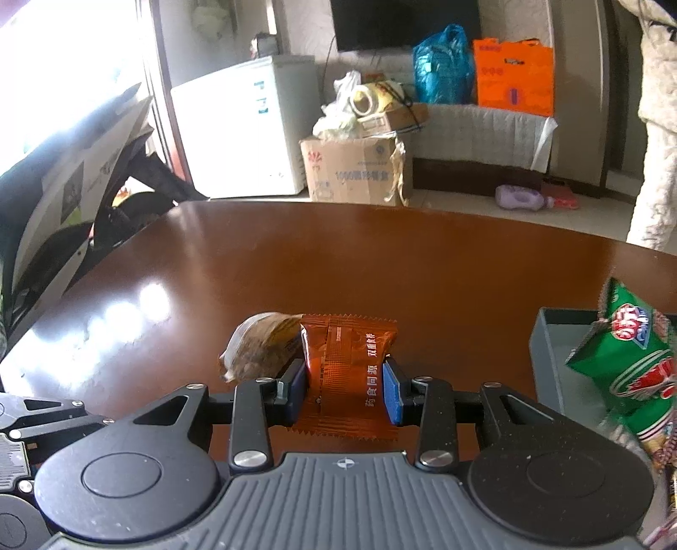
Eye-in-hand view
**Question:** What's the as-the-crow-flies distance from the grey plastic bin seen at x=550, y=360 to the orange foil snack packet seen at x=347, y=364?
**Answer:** About 147 mm.

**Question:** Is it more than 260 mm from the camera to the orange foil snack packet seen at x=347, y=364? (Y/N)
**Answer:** N

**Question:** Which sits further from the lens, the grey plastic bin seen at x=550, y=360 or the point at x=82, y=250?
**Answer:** I'd go with the point at x=82, y=250.

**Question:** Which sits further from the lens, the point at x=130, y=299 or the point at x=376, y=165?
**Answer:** The point at x=376, y=165 is the farther one.

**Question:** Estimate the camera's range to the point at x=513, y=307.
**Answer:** 278 mm from the camera.

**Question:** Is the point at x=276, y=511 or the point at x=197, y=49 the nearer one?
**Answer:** the point at x=276, y=511

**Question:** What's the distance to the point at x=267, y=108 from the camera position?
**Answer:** 1559 mm.

